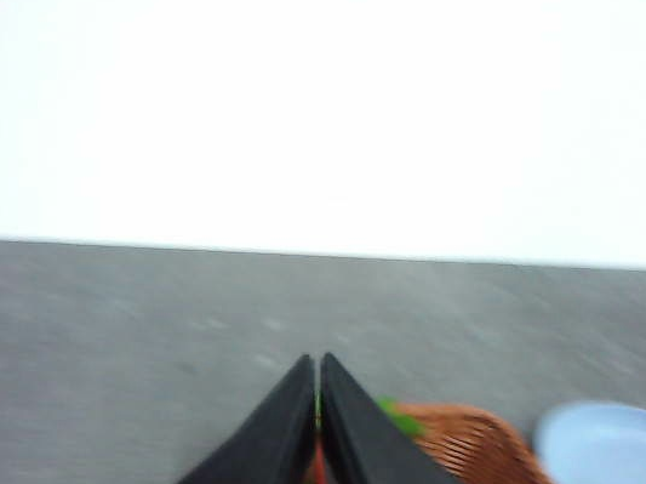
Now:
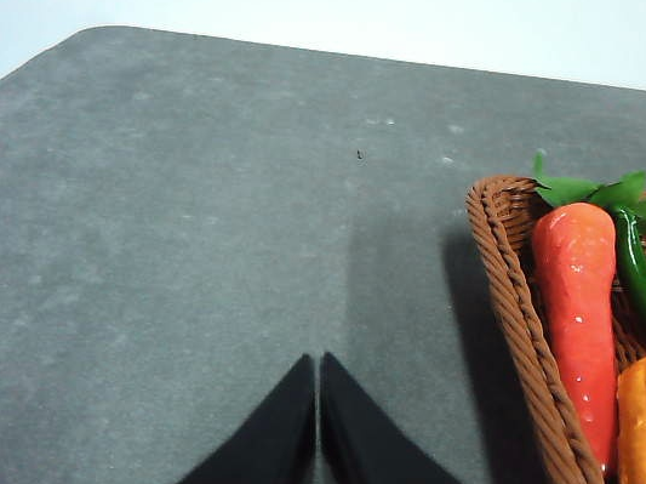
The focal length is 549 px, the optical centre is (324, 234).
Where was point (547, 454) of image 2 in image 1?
out of view
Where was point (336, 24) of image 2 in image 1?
[167, 226]
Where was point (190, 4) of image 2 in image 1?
[25, 217]
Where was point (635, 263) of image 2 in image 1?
hidden
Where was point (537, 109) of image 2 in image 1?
[340, 292]
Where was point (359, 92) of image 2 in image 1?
[188, 293]
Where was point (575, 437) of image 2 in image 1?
out of view
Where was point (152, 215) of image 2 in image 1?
out of view
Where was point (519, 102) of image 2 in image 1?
[326, 286]
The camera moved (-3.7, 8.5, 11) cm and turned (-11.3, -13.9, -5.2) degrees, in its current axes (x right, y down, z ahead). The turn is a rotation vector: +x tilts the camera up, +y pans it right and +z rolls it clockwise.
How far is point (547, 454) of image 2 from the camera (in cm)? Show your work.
Same point in image 1: out of view, so can't triangulate
Depth by eye ≈ 17.8 cm
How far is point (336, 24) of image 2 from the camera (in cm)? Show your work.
Same point in image 1: (167, 226)
Lens distortion: small
Without the rotation = (167, 226) rotated by (11.3, 13.9, 5.2) degrees = (309, 110)
Parallax in y = 110 - 24 = 86 px
Pixels from centre = 110 - 234 = -124 px
Depth = (focal length · move down - pixels from centre · move ahead) / parallax = (549 · 8.5 - (-124) · 11) / 86 = (4666.5 - (-1364)) / 86 = 6030.5 / 86 = 70.1 cm
